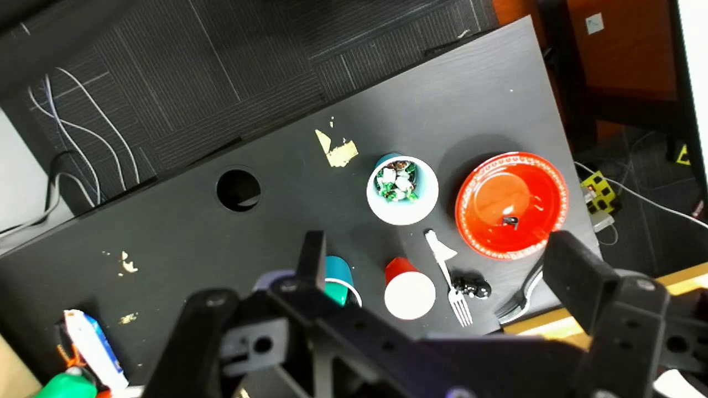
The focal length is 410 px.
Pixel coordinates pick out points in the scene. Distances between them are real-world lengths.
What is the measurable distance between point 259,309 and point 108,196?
1.514 meters

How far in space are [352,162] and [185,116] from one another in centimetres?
88.1

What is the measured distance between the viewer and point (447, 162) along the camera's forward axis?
0.672 meters

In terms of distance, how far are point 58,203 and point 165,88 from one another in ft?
1.582

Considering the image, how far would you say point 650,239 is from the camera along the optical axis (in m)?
1.564

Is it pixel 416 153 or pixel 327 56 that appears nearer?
pixel 416 153

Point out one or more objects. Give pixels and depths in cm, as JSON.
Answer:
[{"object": "fork", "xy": [454, 294], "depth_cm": 73.8}, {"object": "teal cup", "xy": [338, 269], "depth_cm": 64.8}, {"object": "tabletop", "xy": [287, 204], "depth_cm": 68.6}, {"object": "small red cup", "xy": [410, 292], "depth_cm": 61.0}, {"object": "red bowl", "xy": [493, 193], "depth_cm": 69.2}]

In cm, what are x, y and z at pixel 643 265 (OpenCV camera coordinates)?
(111.9, 25.9, 159.3)

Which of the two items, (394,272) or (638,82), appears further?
(638,82)

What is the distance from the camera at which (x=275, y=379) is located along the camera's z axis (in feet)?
2.597

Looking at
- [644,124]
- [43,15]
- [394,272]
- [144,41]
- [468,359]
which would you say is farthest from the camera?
[144,41]

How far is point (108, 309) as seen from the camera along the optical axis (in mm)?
738

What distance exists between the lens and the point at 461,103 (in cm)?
64.5

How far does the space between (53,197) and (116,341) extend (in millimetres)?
744

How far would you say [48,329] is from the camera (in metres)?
0.748

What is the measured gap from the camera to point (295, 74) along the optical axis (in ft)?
4.288

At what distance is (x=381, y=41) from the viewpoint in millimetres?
1297

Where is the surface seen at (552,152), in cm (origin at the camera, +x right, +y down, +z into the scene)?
(32.3, -7.9, 67.4)
